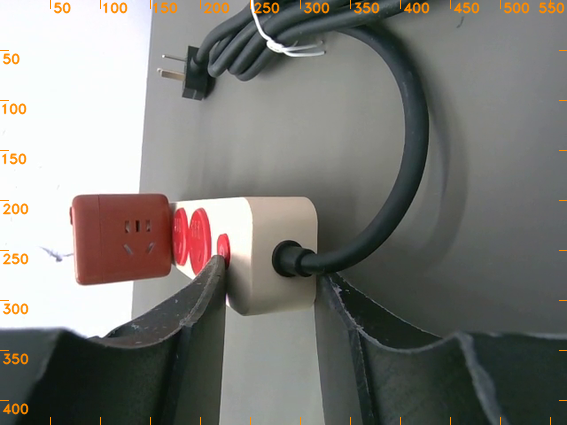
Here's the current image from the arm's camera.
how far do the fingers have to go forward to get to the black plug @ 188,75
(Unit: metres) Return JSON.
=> {"answer_m": 0.180}
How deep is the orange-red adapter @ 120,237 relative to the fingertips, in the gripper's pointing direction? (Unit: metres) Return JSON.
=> {"answer_m": 0.045}
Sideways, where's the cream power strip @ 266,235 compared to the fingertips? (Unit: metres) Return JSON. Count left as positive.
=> {"left_m": 0.002}
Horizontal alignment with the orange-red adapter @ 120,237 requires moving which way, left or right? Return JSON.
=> {"answer": "left"}
